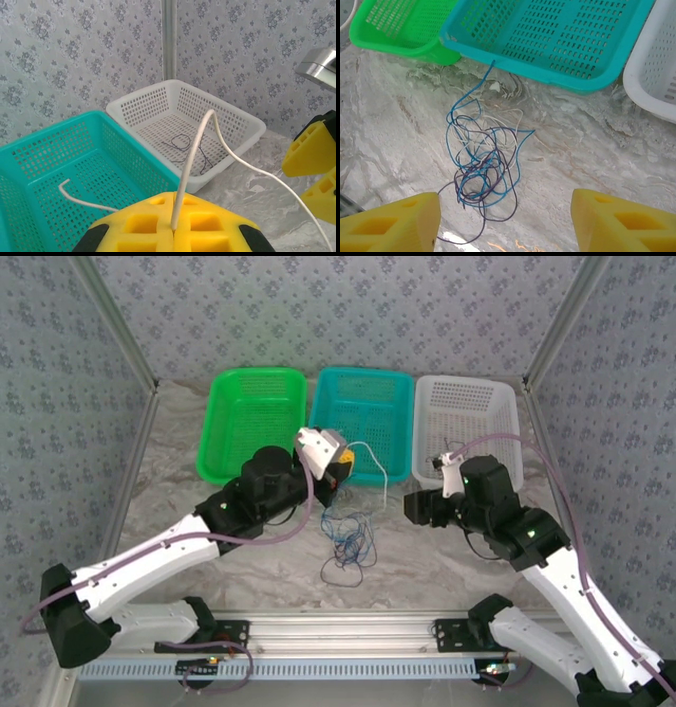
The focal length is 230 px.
<question>tcp to the teal basket near (549,75) along the approach axis, how far
I need it in centimeters.</question>
<answer>18.0 centimetres</answer>
<question>left or right for the teal basket near (549,75)</question>
<answer>right</answer>
